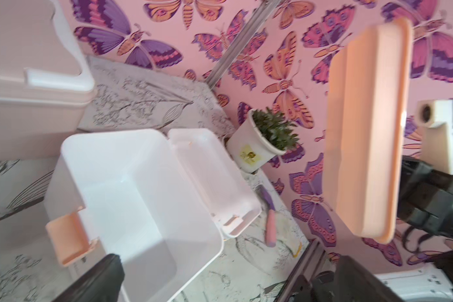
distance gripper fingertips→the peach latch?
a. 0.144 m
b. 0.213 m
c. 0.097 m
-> b.
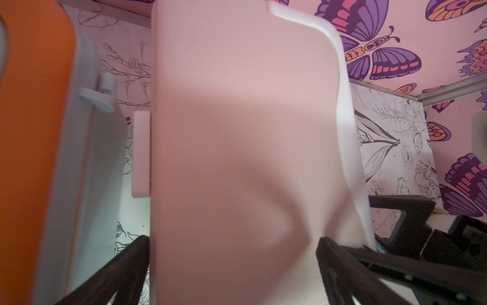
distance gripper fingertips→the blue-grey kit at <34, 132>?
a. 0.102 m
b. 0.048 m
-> a.
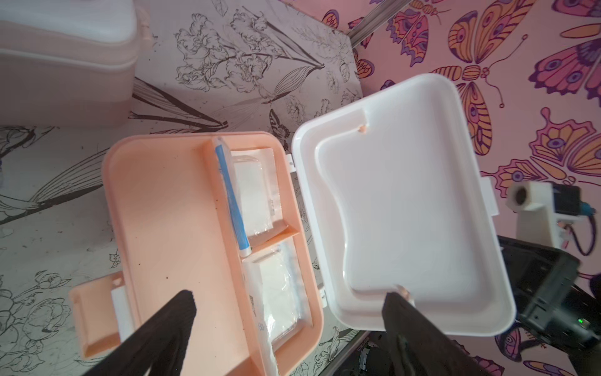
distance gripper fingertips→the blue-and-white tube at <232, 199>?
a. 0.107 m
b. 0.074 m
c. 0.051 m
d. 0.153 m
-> a.
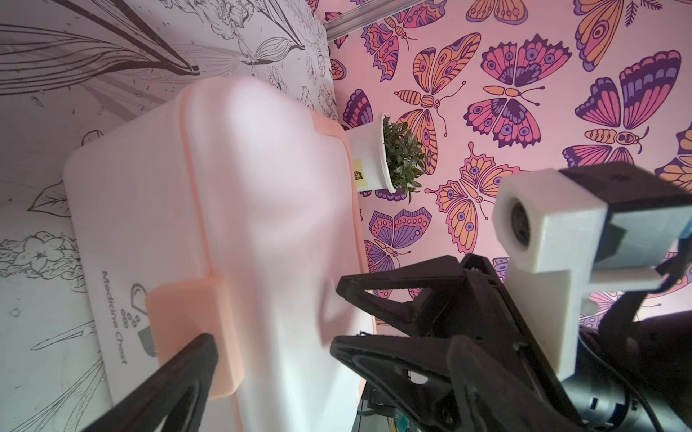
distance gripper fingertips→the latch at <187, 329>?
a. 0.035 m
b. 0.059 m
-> b.
